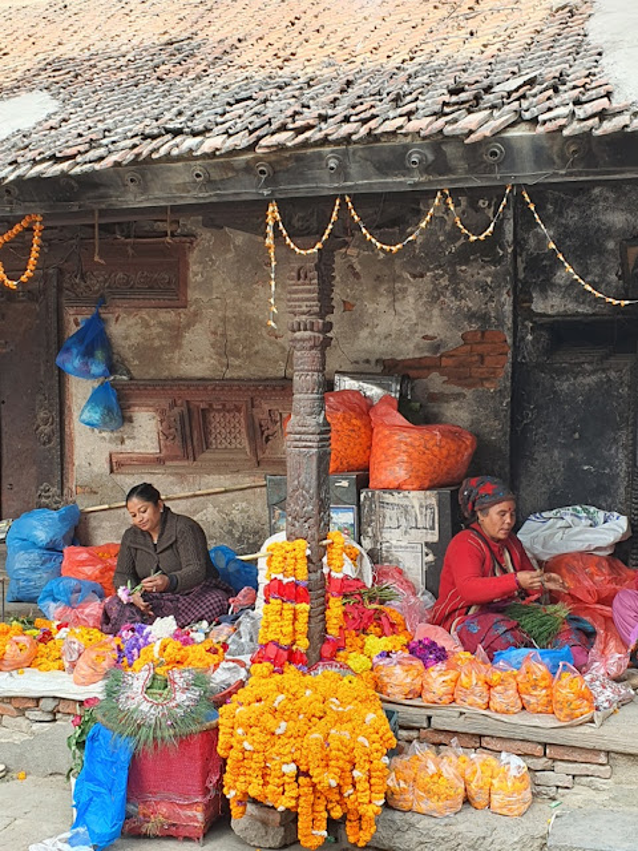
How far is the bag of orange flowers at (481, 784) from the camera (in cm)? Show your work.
Edge pixels: (485, 754), (474, 808)
Actual span ≈ 27.6 cm
Apparent span = √((485 − 474)² + (808 − 754)²) = 55 px
Focal length ≈ 1070 px
Distance = focal length × actual span / apparent span = 1070 × 27.6 / 55 = 536.9 cm
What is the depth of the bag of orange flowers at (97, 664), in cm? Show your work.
Edge pixels: (113, 639), (77, 685)
Actual span ≈ 35.2 cm
Apparent span = √((113 − 77)² + (685 − 639)²) = 58 px
Distance = focal length × actual span / apparent span = 1070 × 35.2 / 58 = 649.4 cm
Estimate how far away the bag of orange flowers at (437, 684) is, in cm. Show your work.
Edge pixels: (440, 664), (440, 705)
Actual span ≈ 22.5 cm
Apparent span = 705 − 664 = 41 px
Distance = focal length × actual span / apparent span = 1070 × 22.5 / 41 = 587.2 cm
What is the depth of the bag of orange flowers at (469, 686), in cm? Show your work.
Edge pixels: (475, 655), (471, 708)
Actual span ≈ 28.2 cm
Apparent span = √((475 − 471)² + (708 − 655)²) = 53 px
Distance = focal length × actual span / apparent span = 1070 × 28.2 / 53 = 569.3 cm
